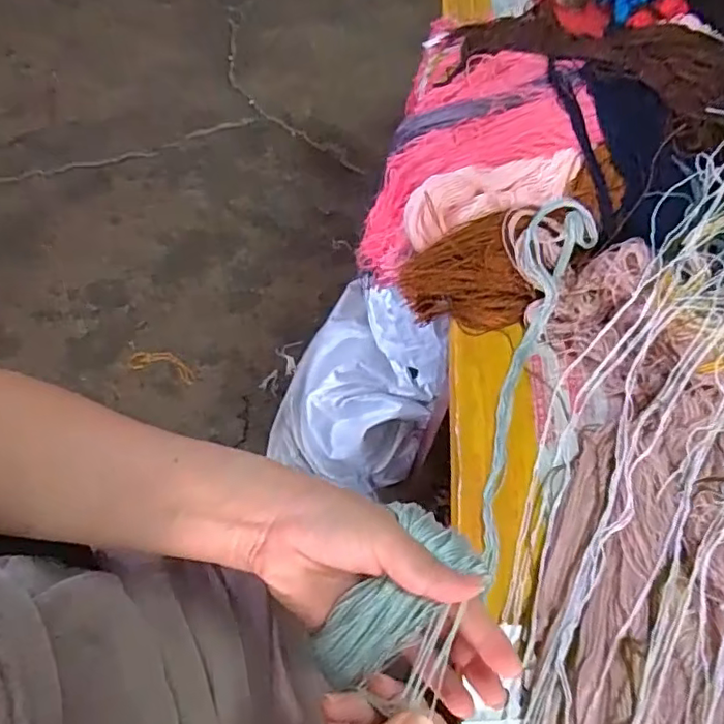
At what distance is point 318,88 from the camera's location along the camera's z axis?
5.404 ft

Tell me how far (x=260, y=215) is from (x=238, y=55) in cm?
50.3

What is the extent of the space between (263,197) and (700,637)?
4.108 ft

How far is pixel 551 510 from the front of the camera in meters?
0.443

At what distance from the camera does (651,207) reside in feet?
1.640

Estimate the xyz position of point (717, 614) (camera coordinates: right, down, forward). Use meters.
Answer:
(0.231, 0.165, 0.383)

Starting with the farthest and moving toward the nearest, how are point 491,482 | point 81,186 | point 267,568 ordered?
1. point 81,186
2. point 491,482
3. point 267,568

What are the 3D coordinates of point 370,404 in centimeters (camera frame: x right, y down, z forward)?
(1.4, 6.7, 95.9)

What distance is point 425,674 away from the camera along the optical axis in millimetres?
300

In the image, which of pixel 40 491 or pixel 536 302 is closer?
pixel 40 491

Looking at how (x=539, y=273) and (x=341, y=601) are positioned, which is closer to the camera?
(x=341, y=601)

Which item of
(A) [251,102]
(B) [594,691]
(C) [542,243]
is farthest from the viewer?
(A) [251,102]

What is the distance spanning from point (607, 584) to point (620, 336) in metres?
0.204

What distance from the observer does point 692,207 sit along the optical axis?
49.3 centimetres

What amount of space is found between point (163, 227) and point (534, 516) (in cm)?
112.5

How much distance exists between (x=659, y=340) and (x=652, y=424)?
0.071 meters

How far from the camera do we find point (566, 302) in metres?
0.522

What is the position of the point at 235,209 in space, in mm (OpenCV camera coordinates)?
(-277, -333, 1402)

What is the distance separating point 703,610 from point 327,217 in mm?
1170

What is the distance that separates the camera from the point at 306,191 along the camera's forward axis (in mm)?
1441

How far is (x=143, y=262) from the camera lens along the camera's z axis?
4.183 feet

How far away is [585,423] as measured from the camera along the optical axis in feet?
1.598

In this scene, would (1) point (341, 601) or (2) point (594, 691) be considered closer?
(1) point (341, 601)
